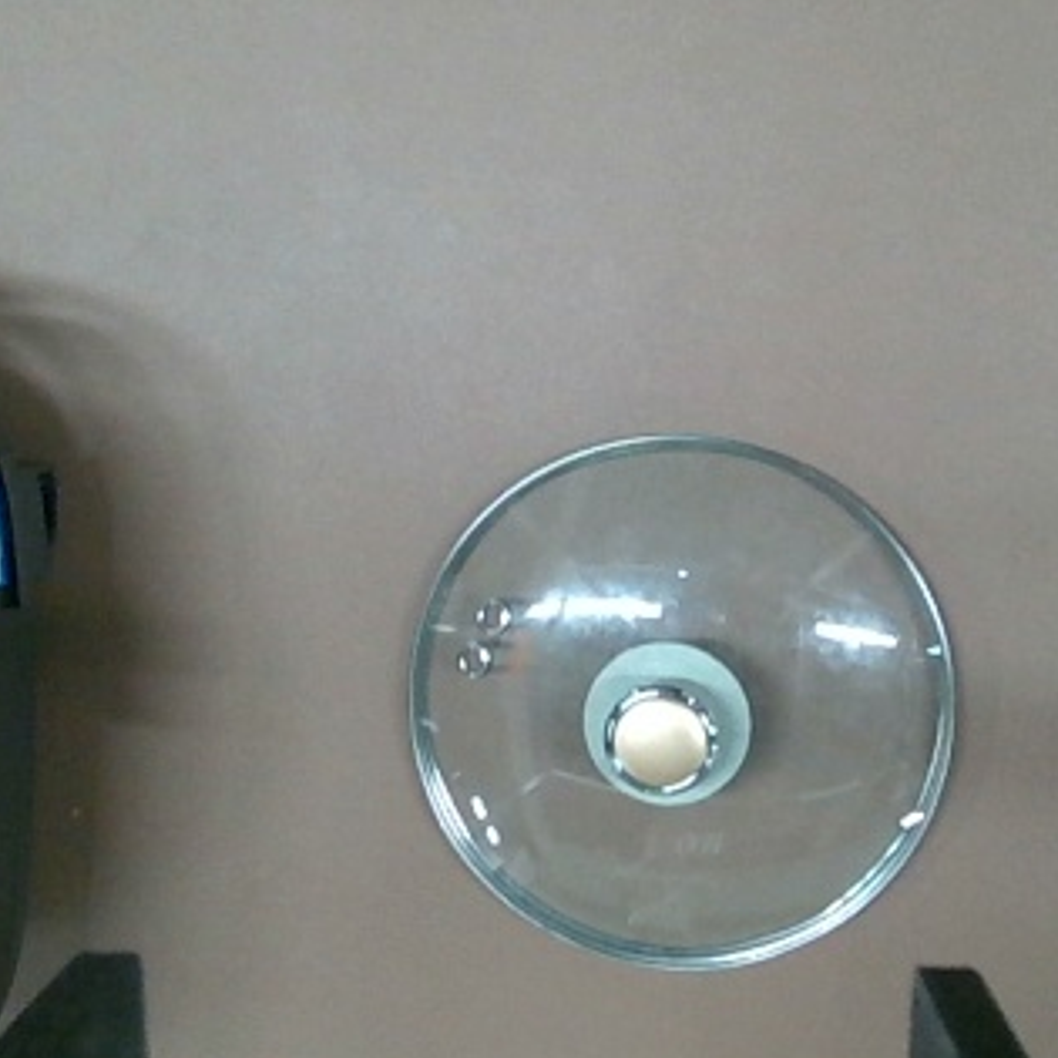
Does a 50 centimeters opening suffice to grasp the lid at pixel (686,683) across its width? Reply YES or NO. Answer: YES
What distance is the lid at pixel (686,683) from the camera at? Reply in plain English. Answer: Estimated at 53.5 centimeters.
